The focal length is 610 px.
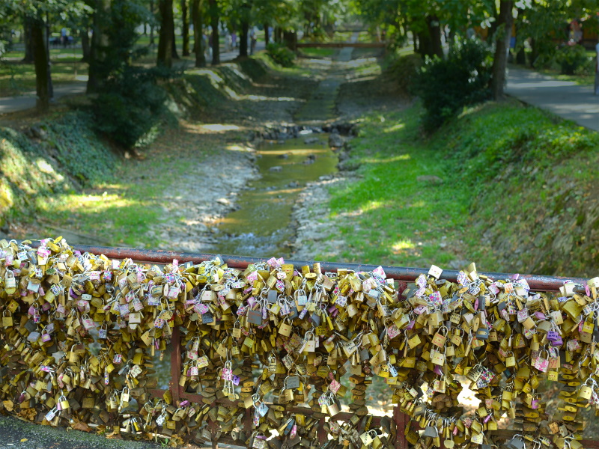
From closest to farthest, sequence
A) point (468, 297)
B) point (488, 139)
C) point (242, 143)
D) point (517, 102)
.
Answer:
1. point (468, 297)
2. point (488, 139)
3. point (517, 102)
4. point (242, 143)

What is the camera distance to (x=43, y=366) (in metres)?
3.56

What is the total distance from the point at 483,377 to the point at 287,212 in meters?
11.8

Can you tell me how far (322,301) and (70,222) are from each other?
10.3 metres

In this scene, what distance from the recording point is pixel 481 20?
14.6 m

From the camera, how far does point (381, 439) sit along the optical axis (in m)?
3.17

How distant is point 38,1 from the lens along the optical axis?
12.3m

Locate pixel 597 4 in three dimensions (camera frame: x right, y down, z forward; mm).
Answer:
(6237, -4605, 12703)

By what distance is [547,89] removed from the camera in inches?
797

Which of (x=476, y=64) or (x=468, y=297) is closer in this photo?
(x=468, y=297)

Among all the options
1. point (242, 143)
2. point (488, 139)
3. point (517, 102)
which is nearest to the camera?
point (488, 139)

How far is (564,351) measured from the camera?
3.00m

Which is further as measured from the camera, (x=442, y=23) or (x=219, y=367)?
(x=442, y=23)

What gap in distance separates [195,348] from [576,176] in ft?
26.4

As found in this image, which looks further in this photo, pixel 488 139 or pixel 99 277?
pixel 488 139

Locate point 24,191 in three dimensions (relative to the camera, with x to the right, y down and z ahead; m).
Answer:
(-5.66, -0.69, 12.48)

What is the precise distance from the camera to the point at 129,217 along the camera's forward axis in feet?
42.1

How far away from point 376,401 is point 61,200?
909 centimetres

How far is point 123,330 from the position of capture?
11.2ft

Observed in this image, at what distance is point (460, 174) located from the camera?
47.5 ft

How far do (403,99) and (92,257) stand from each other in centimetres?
2716

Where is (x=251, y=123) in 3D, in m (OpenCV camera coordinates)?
(-2.02, -4.24, 25.31)

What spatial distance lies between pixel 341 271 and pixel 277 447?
3.43 feet
